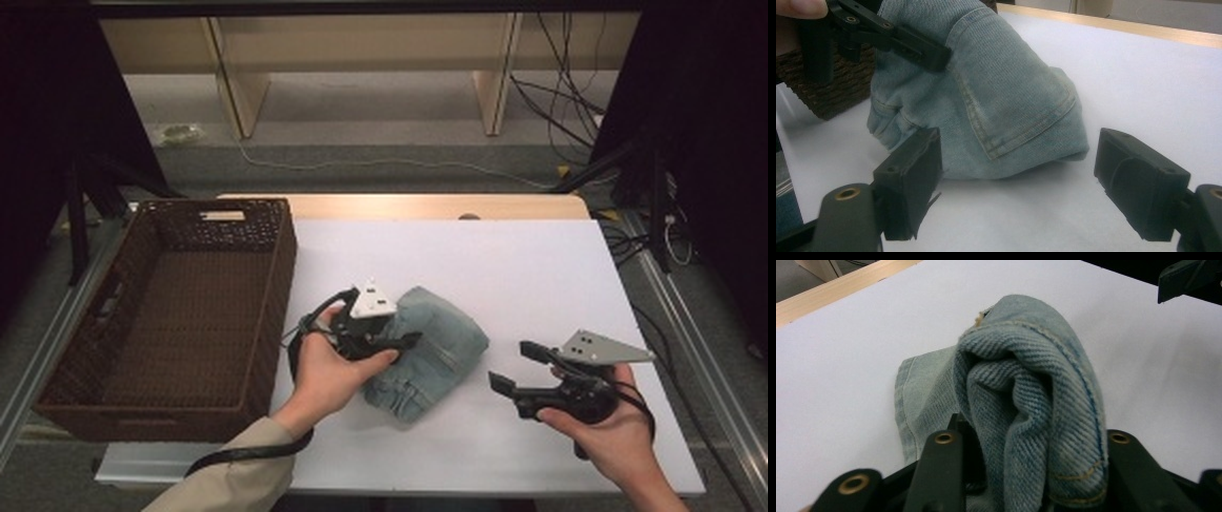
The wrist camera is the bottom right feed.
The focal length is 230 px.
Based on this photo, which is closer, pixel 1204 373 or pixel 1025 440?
pixel 1025 440

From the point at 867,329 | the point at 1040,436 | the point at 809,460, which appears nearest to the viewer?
the point at 1040,436

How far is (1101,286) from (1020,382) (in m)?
0.391

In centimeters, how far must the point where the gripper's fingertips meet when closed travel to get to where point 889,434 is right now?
16.0

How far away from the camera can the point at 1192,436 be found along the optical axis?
0.222m

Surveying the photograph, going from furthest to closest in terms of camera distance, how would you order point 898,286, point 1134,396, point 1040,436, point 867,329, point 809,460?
1. point 898,286
2. point 867,329
3. point 1134,396
4. point 809,460
5. point 1040,436

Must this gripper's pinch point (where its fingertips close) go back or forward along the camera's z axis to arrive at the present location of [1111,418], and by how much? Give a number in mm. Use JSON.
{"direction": "forward", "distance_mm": 120}

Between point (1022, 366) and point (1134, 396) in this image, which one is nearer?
point (1022, 366)

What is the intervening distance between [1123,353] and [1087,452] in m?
0.273

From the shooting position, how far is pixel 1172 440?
0.219 metres

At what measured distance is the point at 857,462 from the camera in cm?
20.1

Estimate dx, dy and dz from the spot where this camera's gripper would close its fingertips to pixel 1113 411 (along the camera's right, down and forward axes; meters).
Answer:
(0.110, 0.019, 0.125)

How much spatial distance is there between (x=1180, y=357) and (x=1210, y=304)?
15.3 cm

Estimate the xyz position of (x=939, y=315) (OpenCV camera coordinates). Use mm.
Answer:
(-86, -101, 328)

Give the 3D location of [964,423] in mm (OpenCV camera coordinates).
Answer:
(-13, 14, 85)

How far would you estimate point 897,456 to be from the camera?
20.5 centimetres

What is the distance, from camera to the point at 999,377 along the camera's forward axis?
2.52 inches

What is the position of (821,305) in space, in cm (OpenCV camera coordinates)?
(-27.7, -12.6, 35.3)

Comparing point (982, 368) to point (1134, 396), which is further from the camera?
point (1134, 396)

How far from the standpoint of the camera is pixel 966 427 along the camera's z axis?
0.084 m

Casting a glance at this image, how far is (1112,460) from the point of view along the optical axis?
2.63 inches

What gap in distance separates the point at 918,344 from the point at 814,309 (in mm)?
200

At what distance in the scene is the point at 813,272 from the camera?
5.150 feet

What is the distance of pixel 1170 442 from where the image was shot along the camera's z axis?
0.218 meters

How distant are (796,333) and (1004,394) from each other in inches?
14.10

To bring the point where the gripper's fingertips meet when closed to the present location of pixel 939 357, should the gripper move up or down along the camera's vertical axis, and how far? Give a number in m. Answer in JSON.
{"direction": "up", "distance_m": 0.043}

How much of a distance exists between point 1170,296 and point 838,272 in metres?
1.797
